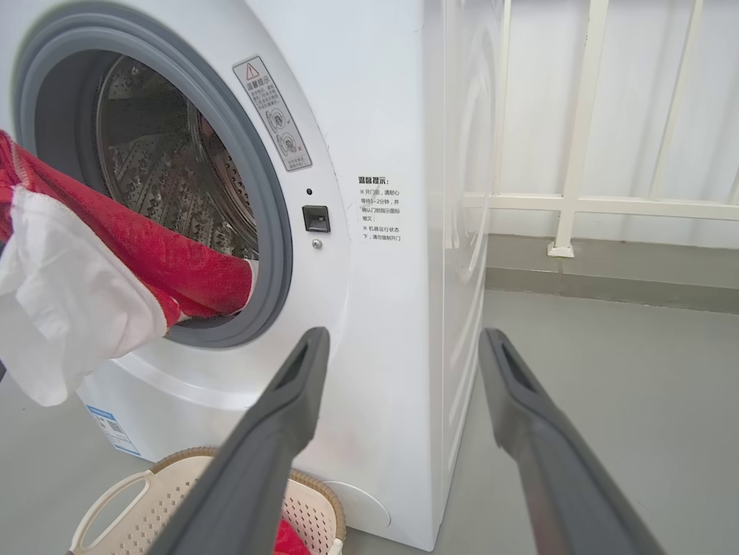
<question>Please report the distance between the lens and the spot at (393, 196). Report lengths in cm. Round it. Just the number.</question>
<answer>26</answer>
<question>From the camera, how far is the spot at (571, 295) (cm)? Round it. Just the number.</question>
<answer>101</answer>
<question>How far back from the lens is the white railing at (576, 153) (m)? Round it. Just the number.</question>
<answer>0.93</answer>
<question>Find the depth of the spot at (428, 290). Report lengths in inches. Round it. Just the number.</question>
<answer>11</answer>
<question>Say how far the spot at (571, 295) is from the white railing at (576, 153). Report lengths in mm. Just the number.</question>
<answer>376</answer>
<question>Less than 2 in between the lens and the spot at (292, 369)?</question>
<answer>No</answer>
